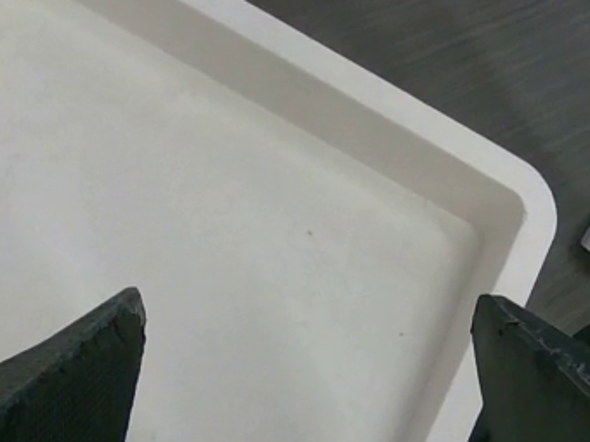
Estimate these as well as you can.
The bin at (295, 65): nearer than 2 inches to the end effector's fingertips? Yes or no? Answer: No.
